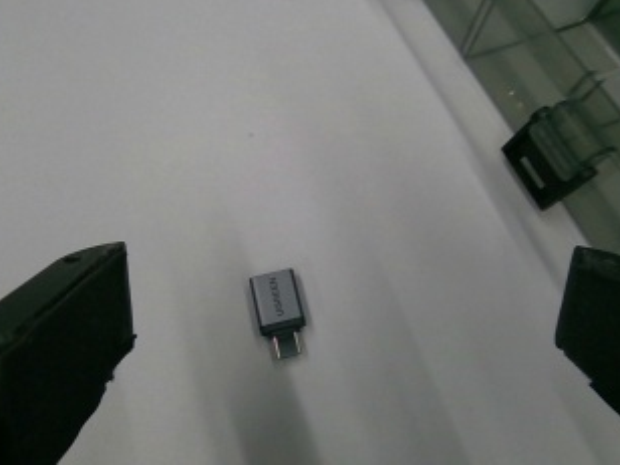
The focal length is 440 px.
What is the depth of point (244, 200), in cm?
15.7
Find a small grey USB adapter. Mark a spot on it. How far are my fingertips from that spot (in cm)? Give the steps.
Where the fingertips would meet: pixel (333, 248), depth ≈ 11.2 cm
Small grey USB adapter: pixel (280, 315), depth ≈ 13.5 cm
Ahead = object depth − fingertip depth = 13.5 − 11.2 = 2.3 cm
Right of the fingertips ≈ -1.4 cm
Down from the fingertips ≈ 2.2 cm
Straight-line distance = √(ahead² + right² + down²) = √(2.3² + (-1.4)² + 2.2²) = 3.5 cm
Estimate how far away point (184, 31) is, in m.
0.187
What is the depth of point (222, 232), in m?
0.152
